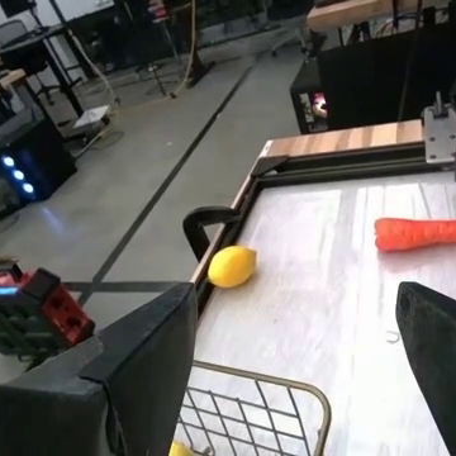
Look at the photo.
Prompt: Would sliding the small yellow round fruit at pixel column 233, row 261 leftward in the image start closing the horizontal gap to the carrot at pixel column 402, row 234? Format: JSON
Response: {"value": "no"}

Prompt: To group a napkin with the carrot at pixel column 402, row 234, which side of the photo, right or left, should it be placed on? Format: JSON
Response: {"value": "right"}

